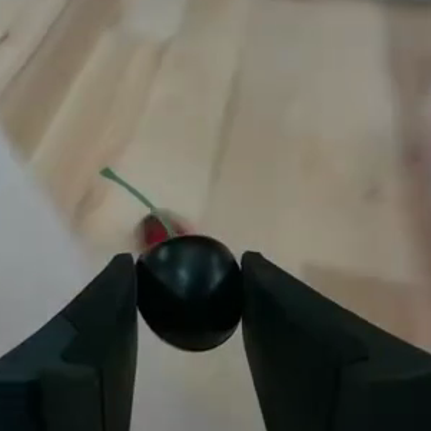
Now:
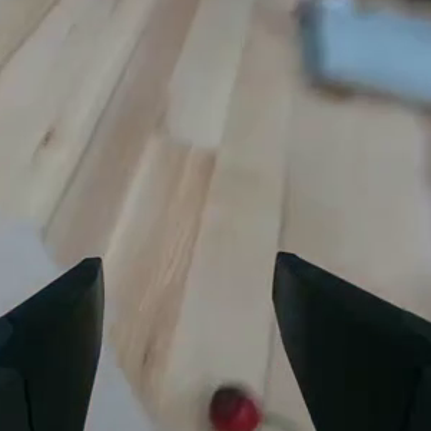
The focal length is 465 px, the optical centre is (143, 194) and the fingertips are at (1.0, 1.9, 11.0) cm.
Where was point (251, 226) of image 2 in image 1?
[199, 98]
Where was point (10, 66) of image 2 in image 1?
out of view
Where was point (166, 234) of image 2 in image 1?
[113, 106]
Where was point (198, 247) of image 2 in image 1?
[144, 115]
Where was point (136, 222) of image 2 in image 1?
[84, 99]
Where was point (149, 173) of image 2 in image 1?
[100, 60]
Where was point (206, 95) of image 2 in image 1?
out of view
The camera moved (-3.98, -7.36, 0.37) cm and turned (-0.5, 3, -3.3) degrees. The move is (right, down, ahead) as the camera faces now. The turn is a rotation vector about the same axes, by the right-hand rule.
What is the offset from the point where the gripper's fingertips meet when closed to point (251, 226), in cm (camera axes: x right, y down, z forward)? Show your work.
Same point in image 1: (199, 98)
Lens distortion: small
With the camera's turn undone = (199, 98) rotated by (0.5, -3, 3.3) degrees = (180, 97)
Shift in y = 97 - 226 = -129 px
Pixels from centre = 97 - 194 = -97 px
Depth = (focal length * move down - pixels from centre * move ahead) / shift = (465 * (-7.36) - (-97) * 0.37) / (-129) = (-3422.4 - (-35.89)) / (-129) = -3386.51 / (-129) = 26.3 cm
Right of the camera = (x - centre x) * depth / focal length = (251 - 143) * 26.3 / 465 = 6.1 cm
Down from the camera = (y - centre y) * depth / focal length = (226 - 194) * 26.3 / 465 = 1.8 cm
Offset = (right, down, depth) - fingertips = (6.1, 1.8, 26.3) - (1.0, 1.9, 11.0) = (5.1, -0.1, 15.3) cm
Is that point where the fingertips would close? no
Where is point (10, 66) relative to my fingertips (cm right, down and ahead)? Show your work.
Same point in image 1: out of view, so can't triangulate
Depth by eye ≈ 32.7 cm
Right of the camera = (x - centre x) * depth / focal length = (10 - 143) * 32.7 / 465 = -9.4 cm
Down from the camera = (y - centre y) * depth / focal length = (66 - 194) * 32.7 / 465 = -9.0 cm
Offset = (right, down, depth) - fingertips = (-9.4, -9.0, 32.7) - (1.0, 1.9, 11.0) = (-10.4, -10.9, 21.7) cm
Is that point where the fingertips would close? no
